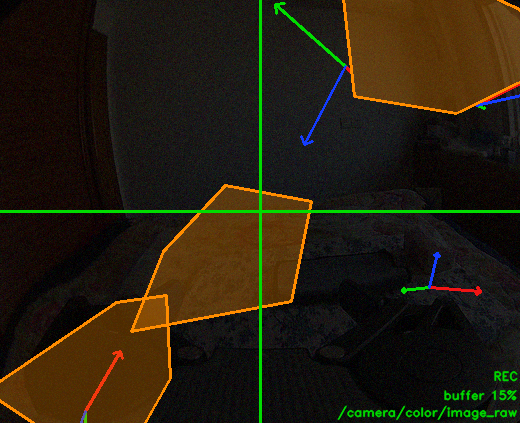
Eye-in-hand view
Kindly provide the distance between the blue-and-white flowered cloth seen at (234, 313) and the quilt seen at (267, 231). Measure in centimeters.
Somewhere around 48.4cm.
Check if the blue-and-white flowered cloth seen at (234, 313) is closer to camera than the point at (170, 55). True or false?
true
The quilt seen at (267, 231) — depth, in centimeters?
Maybe 90.2cm.
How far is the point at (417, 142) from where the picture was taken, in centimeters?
Close to 160.8cm.
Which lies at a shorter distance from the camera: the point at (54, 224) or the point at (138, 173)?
The point at (54, 224) is closer to the camera.
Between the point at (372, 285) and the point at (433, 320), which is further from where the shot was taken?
The point at (372, 285) is the farther one.
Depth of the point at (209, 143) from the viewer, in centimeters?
170.6cm or so.
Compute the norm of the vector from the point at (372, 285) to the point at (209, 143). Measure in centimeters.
Roughly 159.0cm in a straight line.
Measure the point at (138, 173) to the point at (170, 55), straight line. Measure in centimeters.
Around 100.0cm.
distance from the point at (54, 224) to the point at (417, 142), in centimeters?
It's about 232.4cm.
